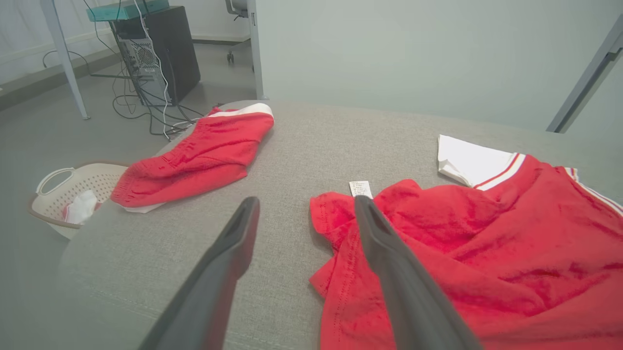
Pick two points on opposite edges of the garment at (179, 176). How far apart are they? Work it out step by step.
True span ≈ 24.3 cm
Endpoints: (129, 210), (271, 114)
Apparent span = sqrt((271 - 129)^2 + (210 - 114)^2) = 171 px
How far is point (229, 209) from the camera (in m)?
0.294
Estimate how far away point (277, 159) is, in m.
0.362
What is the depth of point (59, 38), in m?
1.029
